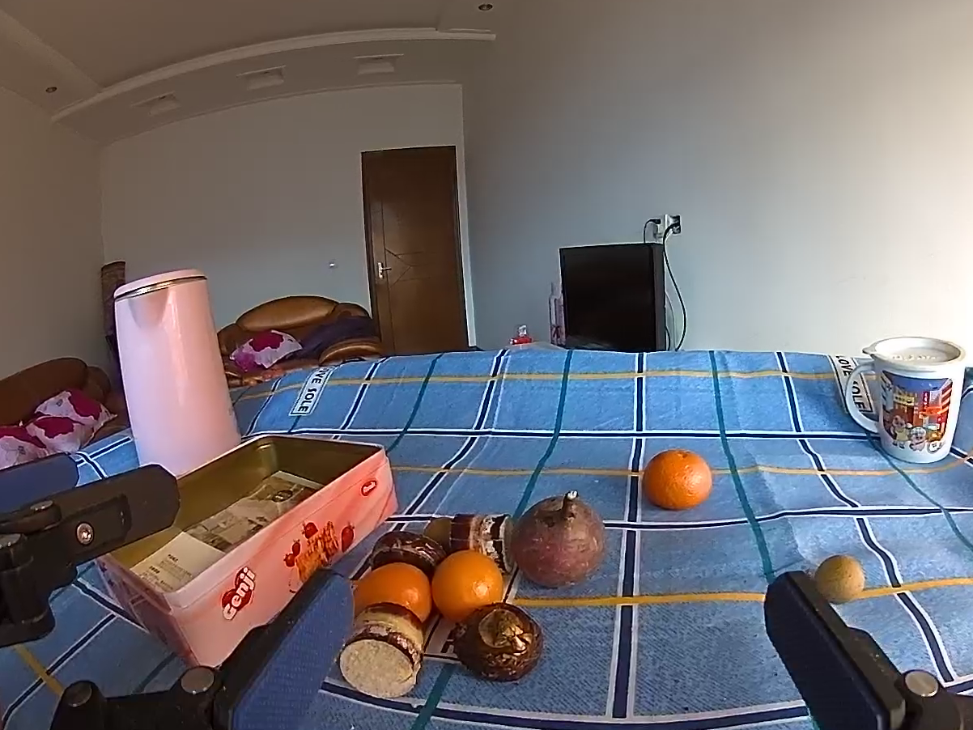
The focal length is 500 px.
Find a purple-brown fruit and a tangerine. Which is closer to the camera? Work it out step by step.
Purple-brown fruit: pixel (558, 539), depth ≈ 24.1 cm
Tangerine: pixel (675, 481), depth ≈ 32.0 cm
Compare the depths: 24.1 < 32.0
Closer: purple-brown fruit
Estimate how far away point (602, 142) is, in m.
2.024
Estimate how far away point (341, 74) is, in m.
3.096
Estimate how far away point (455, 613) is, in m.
0.219
